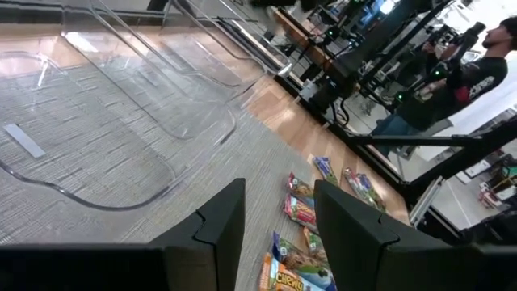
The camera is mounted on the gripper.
To line the gripper up with the bars at x=303, y=211, it needs to move 0.051 m to the right.
The approach-axis offset between the TCP and the bars at x=303, y=211 is 0.226 m.
Seen from the wrist camera, the bars at x=303, y=211 sits off the gripper axis vertically, at 0.159 m down.
